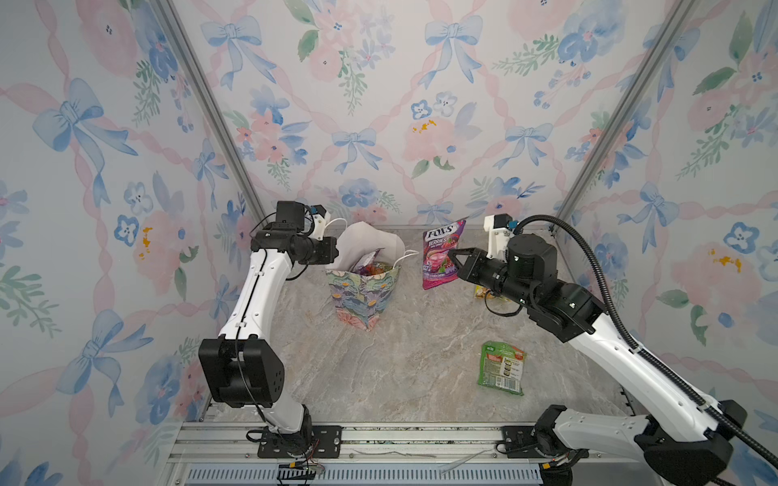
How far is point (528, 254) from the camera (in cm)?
46.1
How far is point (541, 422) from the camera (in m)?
0.690
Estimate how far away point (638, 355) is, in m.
0.423
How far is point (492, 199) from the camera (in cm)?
117.2
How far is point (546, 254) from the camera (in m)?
0.454
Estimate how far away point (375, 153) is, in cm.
102.2
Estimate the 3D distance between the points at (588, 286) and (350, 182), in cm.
92.9
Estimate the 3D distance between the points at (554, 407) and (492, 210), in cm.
75.0
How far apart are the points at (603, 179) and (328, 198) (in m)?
0.957
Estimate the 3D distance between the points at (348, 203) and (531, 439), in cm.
94.6
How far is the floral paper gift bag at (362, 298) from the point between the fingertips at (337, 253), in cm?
14.3
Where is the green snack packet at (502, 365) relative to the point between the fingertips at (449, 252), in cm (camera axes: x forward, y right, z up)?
20.7, 19.1, -32.2
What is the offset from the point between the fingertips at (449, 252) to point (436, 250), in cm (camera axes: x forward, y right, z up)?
3.7, -2.4, 0.6
